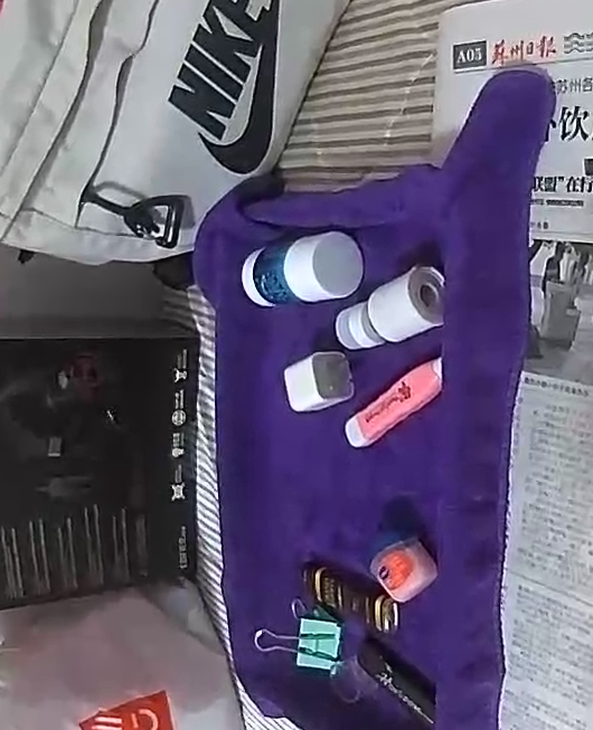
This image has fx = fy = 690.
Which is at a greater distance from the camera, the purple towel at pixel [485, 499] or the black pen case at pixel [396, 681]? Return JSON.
{"value": "black pen case"}
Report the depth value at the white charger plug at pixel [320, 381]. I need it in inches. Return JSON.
{"value_in": 14.9}
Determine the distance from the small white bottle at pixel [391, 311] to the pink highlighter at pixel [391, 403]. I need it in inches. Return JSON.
{"value_in": 2.0}
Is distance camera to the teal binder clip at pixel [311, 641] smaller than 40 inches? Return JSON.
{"value": true}
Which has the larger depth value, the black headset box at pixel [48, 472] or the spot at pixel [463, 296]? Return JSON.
{"value": "black headset box at pixel [48, 472]"}
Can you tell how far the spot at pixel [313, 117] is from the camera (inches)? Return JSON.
{"value_in": 16.6}
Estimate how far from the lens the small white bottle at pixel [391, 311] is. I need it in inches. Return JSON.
{"value_in": 12.7}
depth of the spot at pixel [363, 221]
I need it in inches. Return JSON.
{"value_in": 13.8}
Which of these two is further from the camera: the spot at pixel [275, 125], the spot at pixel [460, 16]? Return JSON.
{"value": "spot at pixel [275, 125]"}
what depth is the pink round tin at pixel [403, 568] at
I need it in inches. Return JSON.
{"value_in": 13.4}
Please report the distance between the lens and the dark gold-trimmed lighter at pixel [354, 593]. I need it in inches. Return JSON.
{"value_in": 15.4}
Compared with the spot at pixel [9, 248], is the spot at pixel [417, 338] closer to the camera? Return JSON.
{"value": true}
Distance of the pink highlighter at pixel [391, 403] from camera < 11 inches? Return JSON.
{"value": false}
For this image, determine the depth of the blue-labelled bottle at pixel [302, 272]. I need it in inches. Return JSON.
{"value_in": 14.5}
